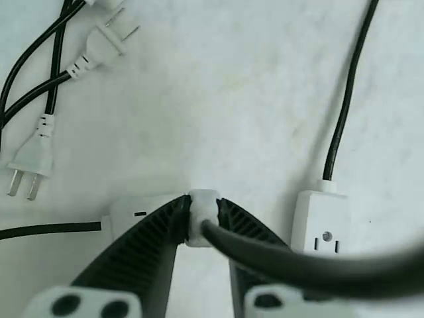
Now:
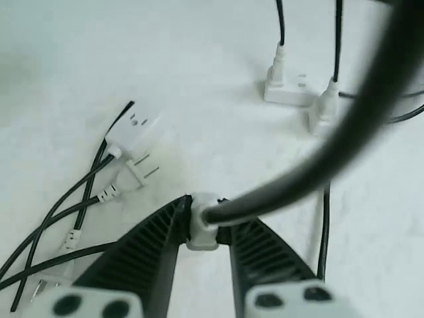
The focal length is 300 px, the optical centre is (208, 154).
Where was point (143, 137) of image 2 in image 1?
out of view
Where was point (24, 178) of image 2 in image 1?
out of view
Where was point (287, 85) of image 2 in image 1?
out of view
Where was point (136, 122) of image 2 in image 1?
out of view
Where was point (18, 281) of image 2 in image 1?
out of view
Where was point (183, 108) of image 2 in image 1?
out of view
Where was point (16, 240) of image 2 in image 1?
out of view
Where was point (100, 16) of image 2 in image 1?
out of view
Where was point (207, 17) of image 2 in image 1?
out of view
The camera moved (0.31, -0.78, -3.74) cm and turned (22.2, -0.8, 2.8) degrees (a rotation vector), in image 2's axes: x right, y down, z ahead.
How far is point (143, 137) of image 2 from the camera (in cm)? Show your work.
Same point in image 1: out of view, so can't triangulate
Depth ≈ 24.4 cm
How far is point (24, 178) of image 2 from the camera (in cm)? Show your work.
Same point in image 1: out of view, so can't triangulate
Depth ≈ 25.2 cm
